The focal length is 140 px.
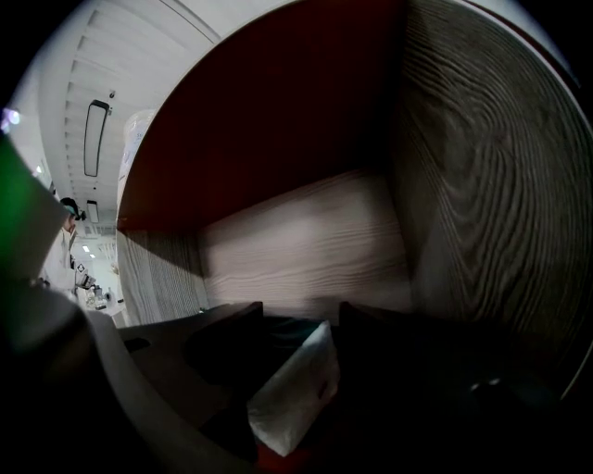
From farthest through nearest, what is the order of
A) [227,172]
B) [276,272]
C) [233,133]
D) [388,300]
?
1. [276,272]
2. [388,300]
3. [227,172]
4. [233,133]

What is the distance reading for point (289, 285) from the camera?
0.155 meters

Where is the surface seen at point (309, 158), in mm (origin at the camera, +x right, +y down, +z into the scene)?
(8, -59, 99)

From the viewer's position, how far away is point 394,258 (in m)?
0.116

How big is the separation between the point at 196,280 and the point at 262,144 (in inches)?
9.45

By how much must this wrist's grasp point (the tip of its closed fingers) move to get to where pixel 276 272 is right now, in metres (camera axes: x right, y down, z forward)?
(-0.019, -0.010, 0.054)

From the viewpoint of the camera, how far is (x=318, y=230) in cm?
14.2

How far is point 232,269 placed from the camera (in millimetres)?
187

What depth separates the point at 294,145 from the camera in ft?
0.265

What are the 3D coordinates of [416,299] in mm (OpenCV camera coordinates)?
(107, 58, 100)

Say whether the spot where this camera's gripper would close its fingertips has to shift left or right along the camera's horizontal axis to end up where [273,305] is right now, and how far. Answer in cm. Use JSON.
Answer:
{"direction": "left", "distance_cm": 2.4}

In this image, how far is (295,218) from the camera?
0.496ft

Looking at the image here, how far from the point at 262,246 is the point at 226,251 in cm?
6.7

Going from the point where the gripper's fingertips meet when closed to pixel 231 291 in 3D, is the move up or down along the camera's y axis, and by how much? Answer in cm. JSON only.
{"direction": "down", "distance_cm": 2.9}

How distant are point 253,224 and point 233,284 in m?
0.094

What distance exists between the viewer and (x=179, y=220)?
6.00 inches

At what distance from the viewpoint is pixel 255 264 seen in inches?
6.77

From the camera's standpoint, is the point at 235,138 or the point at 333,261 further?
the point at 333,261

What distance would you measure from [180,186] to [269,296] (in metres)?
0.149

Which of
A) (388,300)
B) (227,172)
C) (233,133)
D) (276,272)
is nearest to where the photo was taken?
(233,133)

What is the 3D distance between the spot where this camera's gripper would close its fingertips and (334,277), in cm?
5.4

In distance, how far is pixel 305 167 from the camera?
0.362 feet

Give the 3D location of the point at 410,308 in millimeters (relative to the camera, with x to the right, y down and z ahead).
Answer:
(109, 72, 108)

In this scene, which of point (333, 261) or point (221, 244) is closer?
point (333, 261)

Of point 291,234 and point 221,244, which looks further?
point 221,244

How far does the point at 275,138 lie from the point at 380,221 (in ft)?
0.363

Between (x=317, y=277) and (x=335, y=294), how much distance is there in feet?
0.087
